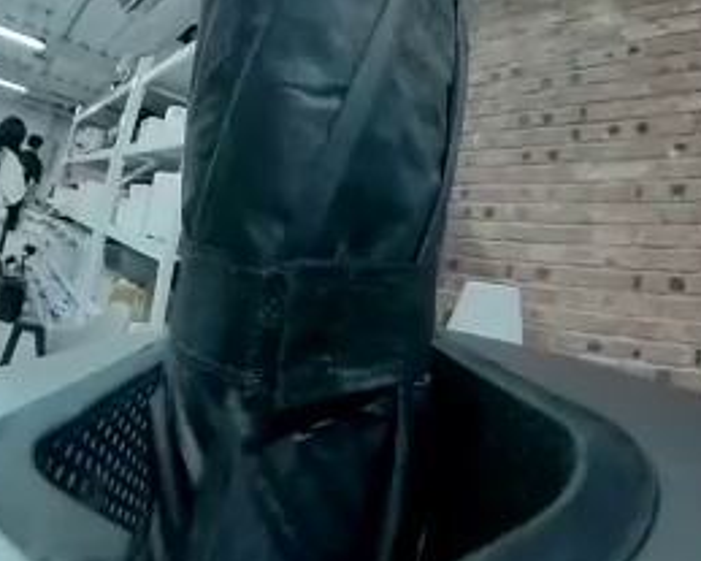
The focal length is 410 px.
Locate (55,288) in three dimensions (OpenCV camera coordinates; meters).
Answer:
(-1.861, 0.167, 2.318)

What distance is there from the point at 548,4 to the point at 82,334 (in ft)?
6.618

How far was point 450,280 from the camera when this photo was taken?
1357 millimetres

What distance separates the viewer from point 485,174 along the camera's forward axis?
126.7cm

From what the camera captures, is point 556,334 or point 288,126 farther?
point 556,334

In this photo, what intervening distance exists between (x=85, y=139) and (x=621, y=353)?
348.9 centimetres

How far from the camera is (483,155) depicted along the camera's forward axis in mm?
1270

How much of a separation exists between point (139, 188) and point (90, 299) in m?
0.693

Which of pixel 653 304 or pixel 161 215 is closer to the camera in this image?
pixel 653 304

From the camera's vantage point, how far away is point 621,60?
3.145 feet

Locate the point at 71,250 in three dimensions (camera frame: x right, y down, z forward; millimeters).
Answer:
(-1641, -82, 2154)

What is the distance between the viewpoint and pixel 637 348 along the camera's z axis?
0.991 metres

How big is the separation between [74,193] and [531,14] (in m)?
2.958

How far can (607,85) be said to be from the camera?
39.16 inches

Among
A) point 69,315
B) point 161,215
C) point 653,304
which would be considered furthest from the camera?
point 69,315

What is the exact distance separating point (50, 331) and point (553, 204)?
5.746ft

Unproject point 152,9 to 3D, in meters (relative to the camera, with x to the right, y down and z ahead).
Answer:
(-1.386, -1.799, 2.187)

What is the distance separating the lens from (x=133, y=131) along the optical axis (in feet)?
6.064

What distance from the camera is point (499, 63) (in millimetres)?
1212

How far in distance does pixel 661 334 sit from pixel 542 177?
1.753 ft

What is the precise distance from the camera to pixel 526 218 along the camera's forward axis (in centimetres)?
118.8

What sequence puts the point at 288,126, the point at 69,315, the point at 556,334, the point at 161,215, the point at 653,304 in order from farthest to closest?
the point at 69,315, the point at 161,215, the point at 556,334, the point at 653,304, the point at 288,126

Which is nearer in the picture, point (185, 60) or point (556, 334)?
point (556, 334)
